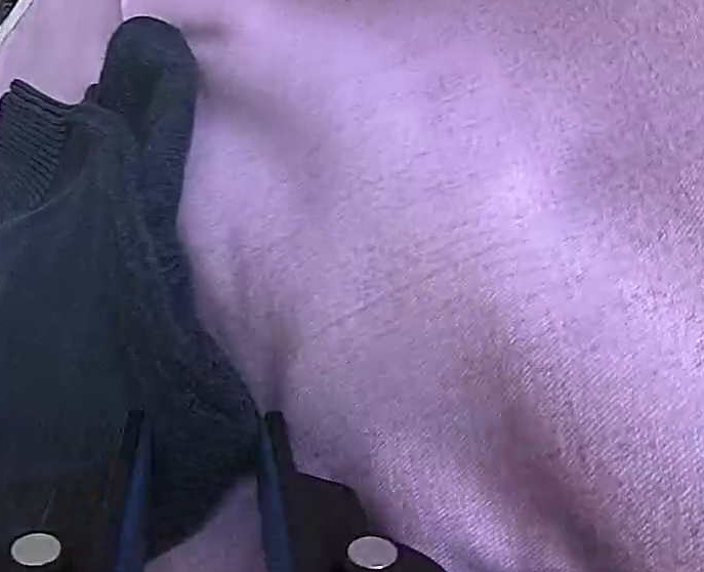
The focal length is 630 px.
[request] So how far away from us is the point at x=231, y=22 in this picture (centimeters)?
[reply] Approximately 19.4 cm.
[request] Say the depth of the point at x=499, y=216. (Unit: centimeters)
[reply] 9.4 cm.
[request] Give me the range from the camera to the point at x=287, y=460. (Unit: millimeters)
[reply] Its depth is about 97 mm.
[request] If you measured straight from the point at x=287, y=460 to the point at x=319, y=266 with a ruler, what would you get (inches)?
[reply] Approximately 1.4 in.
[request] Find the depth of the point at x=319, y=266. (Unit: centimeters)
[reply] Roughly 11.4 cm from the viewpoint.
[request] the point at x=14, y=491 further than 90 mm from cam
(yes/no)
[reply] yes
